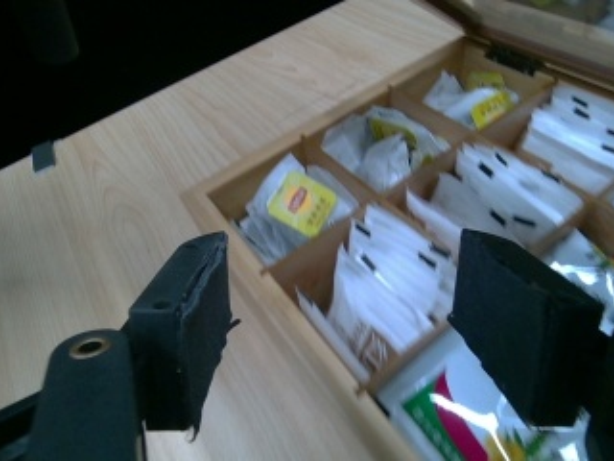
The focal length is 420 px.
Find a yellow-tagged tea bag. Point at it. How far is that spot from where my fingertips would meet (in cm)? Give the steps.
Where the fingertips would meet: at (339, 254), depth ≈ 11.2 cm
Yellow-tagged tea bag: at (302, 202), depth ≈ 22.5 cm
Ahead = object depth − fingertip depth = 22.5 − 11.2 = 11.3 cm
Right of the fingertips ≈ -1.1 cm
Down from the fingertips ≈ -2.1 cm
Straight-line distance = √(ahead² + right² + down²) = √(11.3² + (-1.1)² + (-2.1)²) = 11.5 cm
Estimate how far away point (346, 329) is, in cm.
19.0
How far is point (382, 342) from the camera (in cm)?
17.2
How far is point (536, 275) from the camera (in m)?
0.075
